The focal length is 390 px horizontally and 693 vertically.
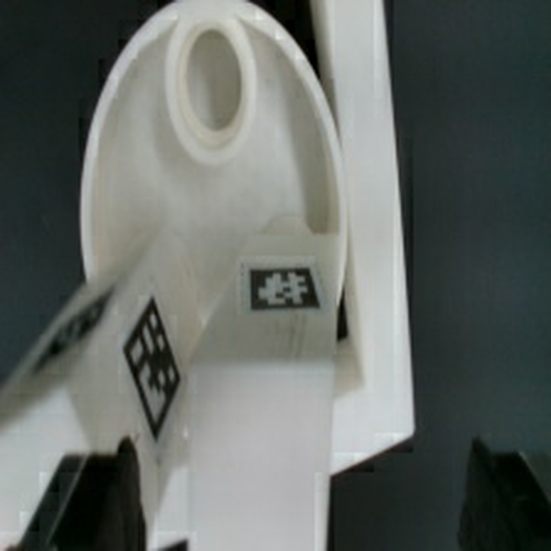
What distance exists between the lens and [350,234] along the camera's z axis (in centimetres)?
15.5

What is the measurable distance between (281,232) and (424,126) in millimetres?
74

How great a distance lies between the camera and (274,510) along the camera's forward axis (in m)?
0.098

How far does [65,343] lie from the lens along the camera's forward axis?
4.43 inches

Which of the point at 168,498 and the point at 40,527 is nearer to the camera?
the point at 40,527

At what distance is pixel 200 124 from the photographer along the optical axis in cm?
15.9

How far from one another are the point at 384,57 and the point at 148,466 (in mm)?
112

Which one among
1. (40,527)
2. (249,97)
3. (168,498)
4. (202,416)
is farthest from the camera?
(168,498)

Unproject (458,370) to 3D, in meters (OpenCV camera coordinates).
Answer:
(0.094, 0.029, 0.204)

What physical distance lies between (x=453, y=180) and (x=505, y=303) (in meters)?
0.049

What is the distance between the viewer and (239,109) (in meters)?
0.149

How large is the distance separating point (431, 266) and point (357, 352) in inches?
1.99

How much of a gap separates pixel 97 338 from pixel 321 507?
0.064m

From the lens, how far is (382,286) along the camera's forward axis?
159mm

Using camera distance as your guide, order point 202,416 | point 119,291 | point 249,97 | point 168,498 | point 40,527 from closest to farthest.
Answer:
point 40,527 → point 202,416 → point 119,291 → point 249,97 → point 168,498

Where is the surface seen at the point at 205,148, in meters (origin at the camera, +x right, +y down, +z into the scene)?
(-0.028, -0.026, 0.149)

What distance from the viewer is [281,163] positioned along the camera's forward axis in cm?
16.6

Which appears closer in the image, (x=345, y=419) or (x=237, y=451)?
(x=237, y=451)

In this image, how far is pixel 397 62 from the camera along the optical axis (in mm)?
173

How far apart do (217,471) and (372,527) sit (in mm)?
149

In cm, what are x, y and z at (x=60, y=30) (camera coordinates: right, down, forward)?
(-8.9, -5.5, 15.8)

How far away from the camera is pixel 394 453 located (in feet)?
0.688

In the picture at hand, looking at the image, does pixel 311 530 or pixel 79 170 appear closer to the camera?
pixel 311 530
